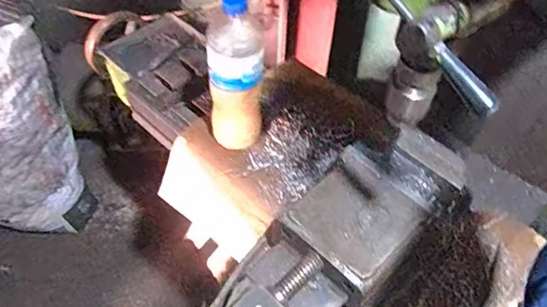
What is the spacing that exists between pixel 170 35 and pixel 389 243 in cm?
62.9

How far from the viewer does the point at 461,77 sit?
0.354 m

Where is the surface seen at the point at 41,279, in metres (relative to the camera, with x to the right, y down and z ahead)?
(-0.772, 0.421, 1.647)

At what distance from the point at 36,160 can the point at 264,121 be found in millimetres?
927

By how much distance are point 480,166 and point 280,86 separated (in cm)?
47.0

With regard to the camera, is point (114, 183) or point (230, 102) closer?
point (230, 102)

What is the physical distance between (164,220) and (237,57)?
1201 mm

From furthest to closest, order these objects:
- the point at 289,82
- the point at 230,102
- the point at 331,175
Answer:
the point at 289,82
the point at 230,102
the point at 331,175

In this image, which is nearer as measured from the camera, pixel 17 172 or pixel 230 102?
pixel 230 102

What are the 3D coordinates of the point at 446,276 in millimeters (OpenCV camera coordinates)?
(241, 171, 652)

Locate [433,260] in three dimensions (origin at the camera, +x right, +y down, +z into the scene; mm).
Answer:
(222, 149, 650)

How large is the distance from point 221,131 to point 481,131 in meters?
0.559

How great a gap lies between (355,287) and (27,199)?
1262 mm

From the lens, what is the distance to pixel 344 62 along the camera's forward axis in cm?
187.7

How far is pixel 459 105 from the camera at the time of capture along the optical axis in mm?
992

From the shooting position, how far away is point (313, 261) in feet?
1.858

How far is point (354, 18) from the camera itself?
5.747ft

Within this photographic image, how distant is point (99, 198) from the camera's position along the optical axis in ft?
5.913

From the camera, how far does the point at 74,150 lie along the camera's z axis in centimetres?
157.0

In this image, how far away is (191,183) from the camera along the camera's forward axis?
5.302 feet

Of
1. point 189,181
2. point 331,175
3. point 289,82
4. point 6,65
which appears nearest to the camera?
point 331,175

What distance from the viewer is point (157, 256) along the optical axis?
1682 millimetres

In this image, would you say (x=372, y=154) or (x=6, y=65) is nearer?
(x=372, y=154)
